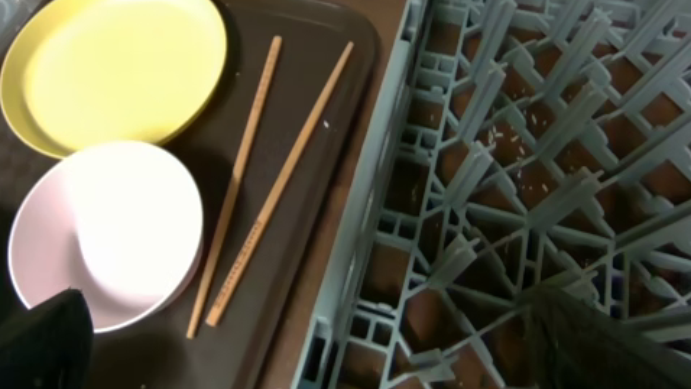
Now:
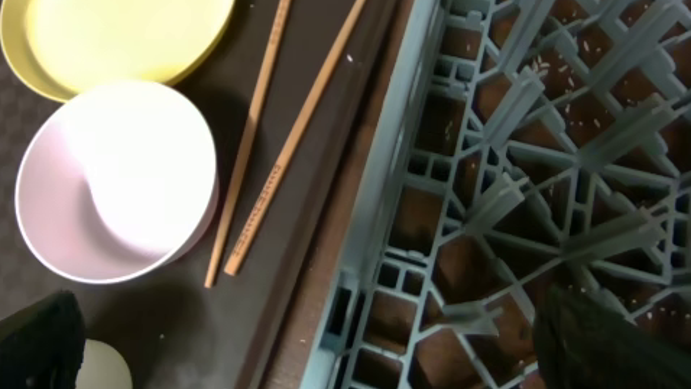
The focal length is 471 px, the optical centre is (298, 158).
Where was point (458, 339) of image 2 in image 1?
[424, 387]
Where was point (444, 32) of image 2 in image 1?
[410, 104]
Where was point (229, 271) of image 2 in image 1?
[210, 321]
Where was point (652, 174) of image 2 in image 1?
[592, 234]
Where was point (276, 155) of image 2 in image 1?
[257, 212]
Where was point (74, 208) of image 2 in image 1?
[63, 260]
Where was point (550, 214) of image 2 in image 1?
[504, 270]
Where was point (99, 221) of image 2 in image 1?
[86, 273]
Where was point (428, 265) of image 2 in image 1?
[396, 317]
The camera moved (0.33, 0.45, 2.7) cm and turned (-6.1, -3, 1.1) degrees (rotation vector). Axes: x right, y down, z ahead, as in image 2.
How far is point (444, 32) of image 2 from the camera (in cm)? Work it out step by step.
In image 1: (410, 104)
Lens distortion: small
Without the rotation = (410, 104) rotated by (6.1, 3, -1.1) degrees = (437, 49)
Shift in y = 49 − 32 = 17 px
Pixels from centre = 49 − 158 = -109 px
Depth = (focal length × move down − pixels from centre × move ahead) / shift = (471 × 0.45 − (-109) × 2.7) / 17 = (211.95 − (-294.3)) / 17 = 506.25 / 17 = 29.8 cm
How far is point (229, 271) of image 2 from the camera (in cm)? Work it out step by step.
In image 1: (210, 321)
Lens distortion: small
Without the rotation = (210, 321) rotated by (6.1, 3, -1.1) degrees = (240, 267)
Shift in x = 240 − 229 = 11 px
Pixels from centre = 240 − 298 = -58 px
Depth = (focal length × move right − pixels from centre × move ahead) / shift = (471 × 0.33 − (-58) × 2.7) / 11 = (155.43 − (-156.6)) / 11 = 312.03 / 11 = 28.4 cm
